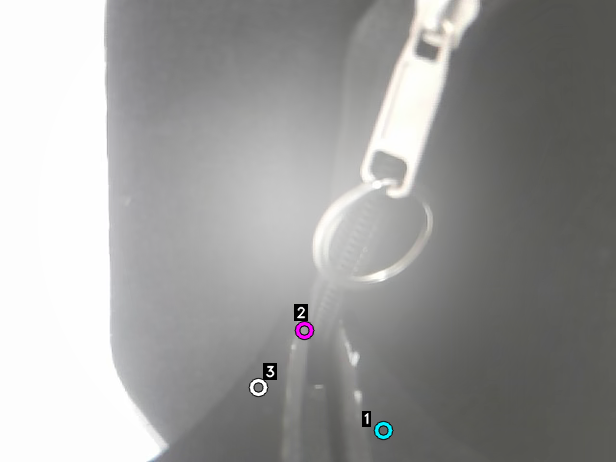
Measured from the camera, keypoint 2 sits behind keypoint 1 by 0.034 m.
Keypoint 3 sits 0.081 m from the camera.
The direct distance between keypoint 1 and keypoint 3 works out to 0.023 m.
